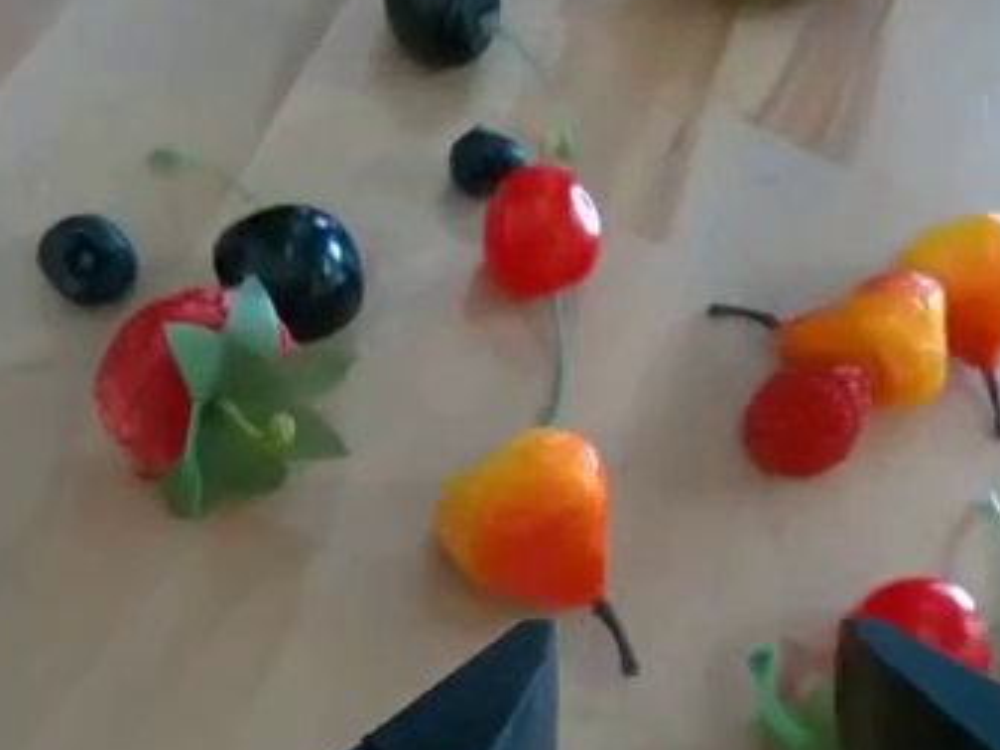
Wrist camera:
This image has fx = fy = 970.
<question>If a vertical crop line were drawn between the red raspberry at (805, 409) and the orange-yellow fruit at (522, 525), which side, left or right, should you keep to retain the red raspberry?</question>
<answer>Right</answer>
<question>From the camera's view, which side of the red raspberry should you push, left or right, to slide it away from the orange-yellow fruit at (522, 525)?</question>
<answer>Left</answer>
<question>Tearing strips off a print of this image starting at its bottom, which of the red raspberry or the orange-yellow fruit at (522, 525) is torn away first?</question>
<answer>The orange-yellow fruit</answer>
